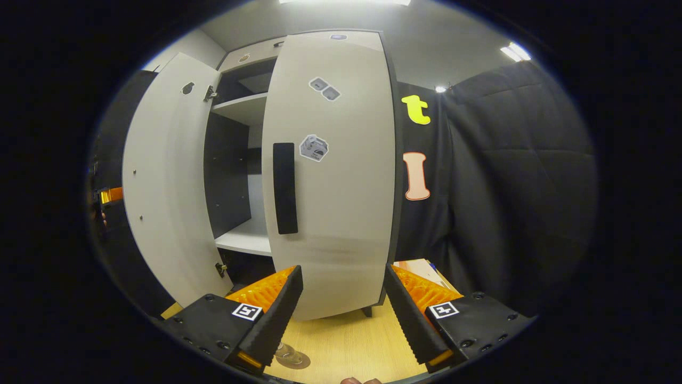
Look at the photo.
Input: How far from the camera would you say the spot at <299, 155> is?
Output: About 295 millimeters.
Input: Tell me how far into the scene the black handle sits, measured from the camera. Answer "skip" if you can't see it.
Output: About 271 millimeters.
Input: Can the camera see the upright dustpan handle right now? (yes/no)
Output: No.
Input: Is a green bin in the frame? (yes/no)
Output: No.
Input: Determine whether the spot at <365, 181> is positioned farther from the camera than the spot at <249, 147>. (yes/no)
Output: No.
